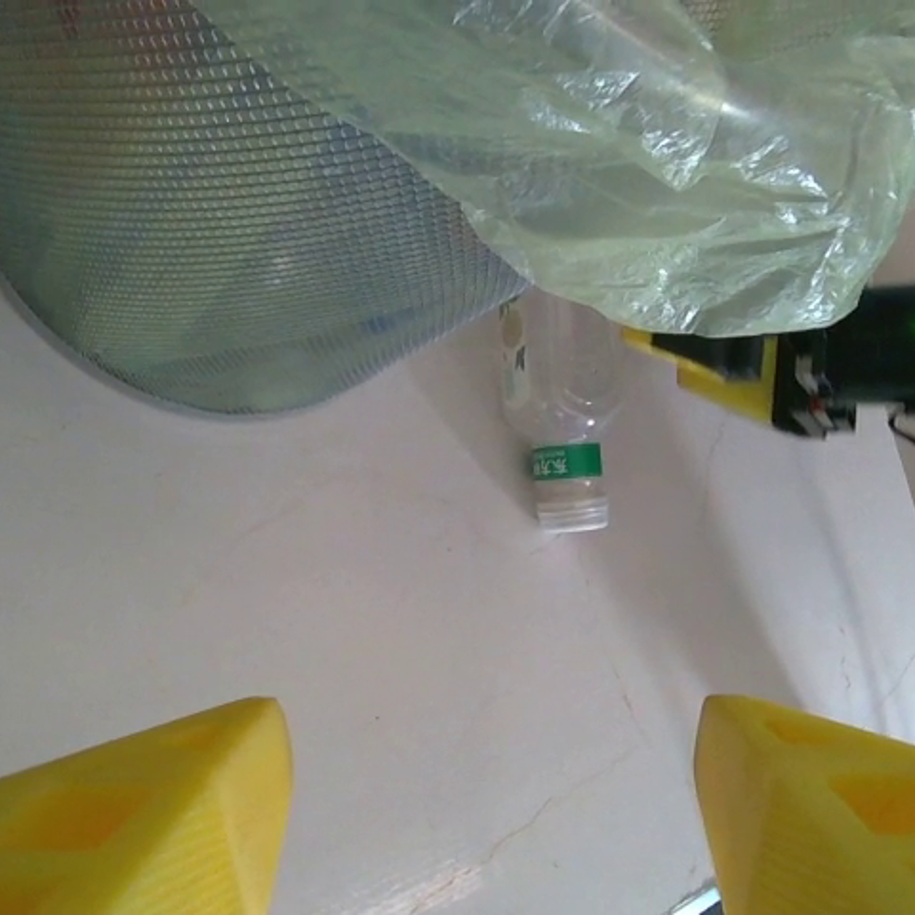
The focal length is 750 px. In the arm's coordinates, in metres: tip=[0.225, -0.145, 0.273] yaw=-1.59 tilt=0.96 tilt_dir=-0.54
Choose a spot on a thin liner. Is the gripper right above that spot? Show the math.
Thin liner: pixel (706, 172)
Where the gripper would land: (111, 730)
Gap right in the image ≈ 0.037 m
Gap up in the image ≈ 0.093 m
Image right, in the arm's axes = (cos(yaw), sin(yaw)) = (cos(-1.59), sin(-1.59)) = (-0.019, -1.000)
Image up, in the arm's axes = (-sin(yaw), cos(yaw)) = (1.000, -0.019)
Move = gap right · image right + gap up · image up = 0.037 · (-0.019, -1.000) + 0.093 · (1.000, -0.019) = (0.092, -0.039) m
Target = tip + move = (0.225, -0.145) + (0.092, -0.039) = (0.317, -0.184) m
Length of the move = √(0.092² + (-0.039)²) = 0.100 m
Lined up (within 0.02 m)? 0.100 ≥ 0.02, so no
